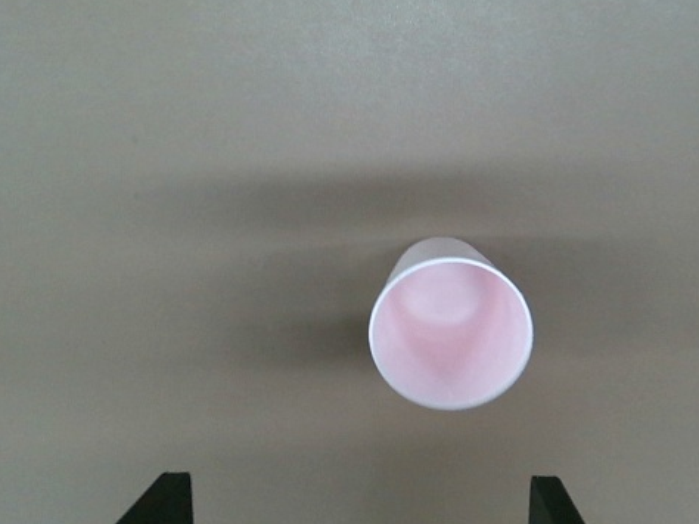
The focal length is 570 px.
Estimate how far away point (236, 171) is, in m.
0.321
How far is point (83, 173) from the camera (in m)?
0.321
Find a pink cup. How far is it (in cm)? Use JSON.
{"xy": [449, 323], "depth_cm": 34.4}
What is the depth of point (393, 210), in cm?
32.9
